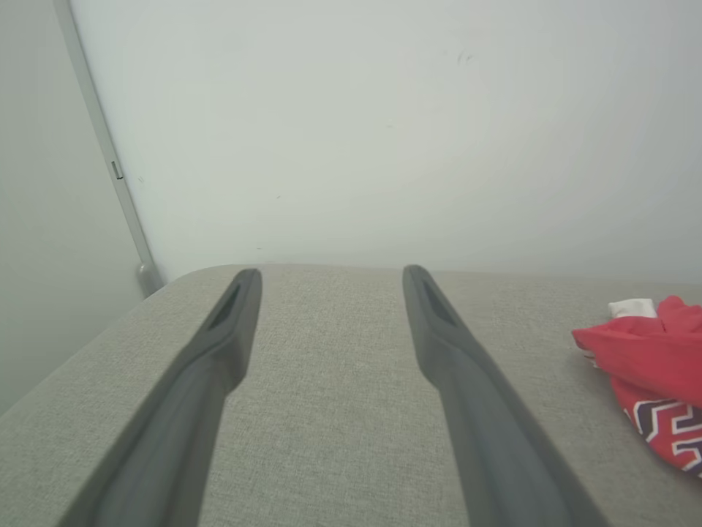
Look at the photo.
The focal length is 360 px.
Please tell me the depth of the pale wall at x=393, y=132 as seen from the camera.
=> 56.2 cm.
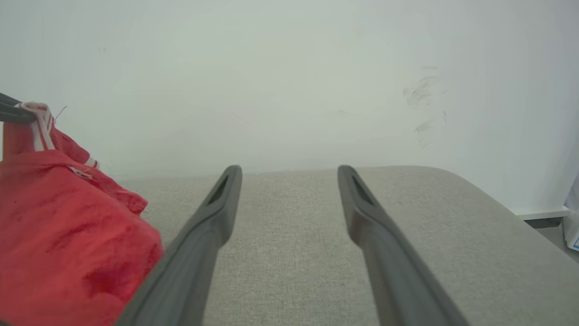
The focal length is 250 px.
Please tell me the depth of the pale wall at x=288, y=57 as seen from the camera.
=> 54.9 cm.
